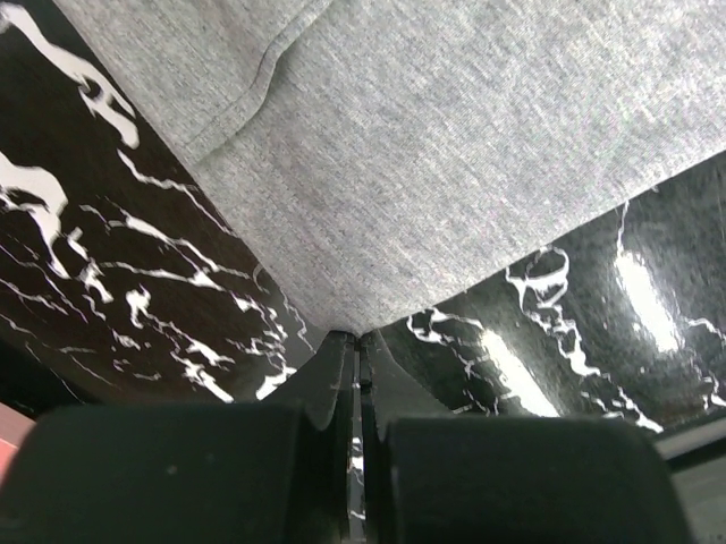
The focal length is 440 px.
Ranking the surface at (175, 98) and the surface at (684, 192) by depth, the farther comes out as the surface at (684, 192).
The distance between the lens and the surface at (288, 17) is 130 mm.
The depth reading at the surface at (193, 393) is 230 mm.
